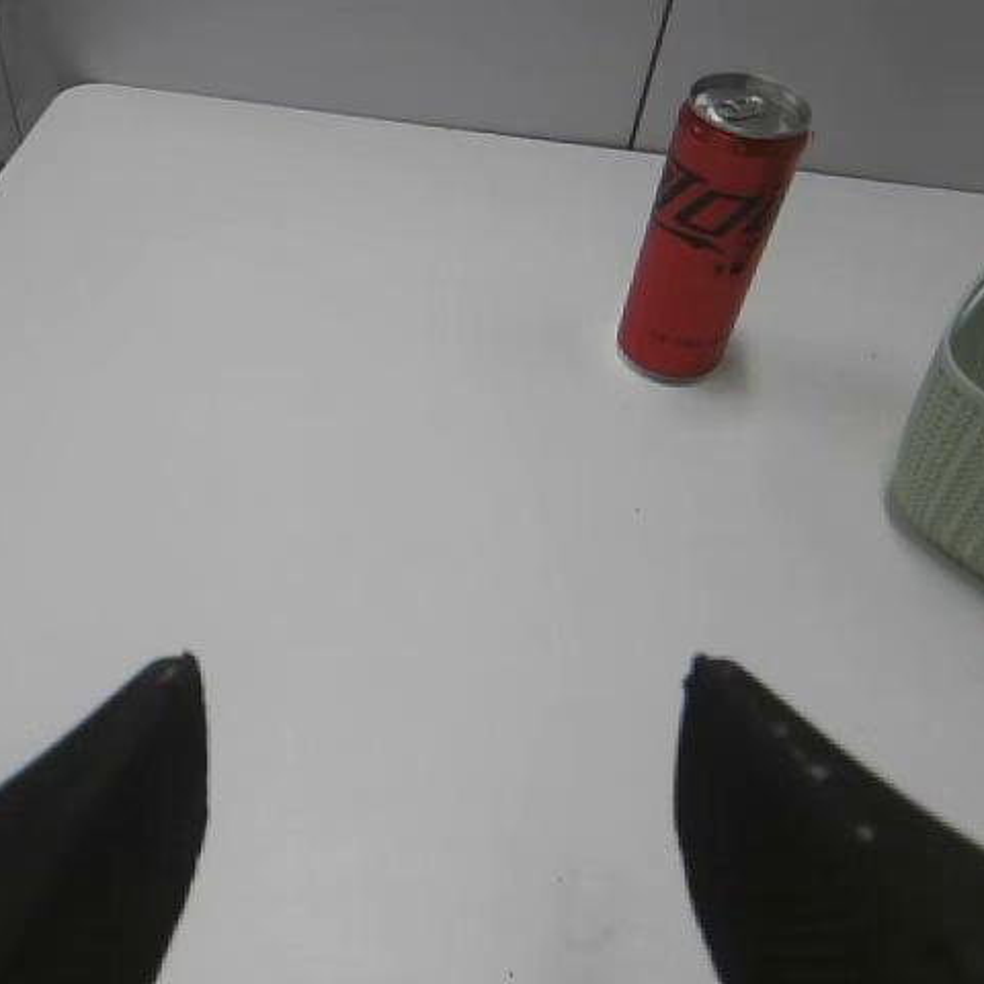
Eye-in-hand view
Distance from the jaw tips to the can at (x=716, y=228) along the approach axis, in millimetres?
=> Approx. 369 mm.
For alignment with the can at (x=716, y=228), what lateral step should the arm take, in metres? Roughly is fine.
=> Right by 0.13 m.
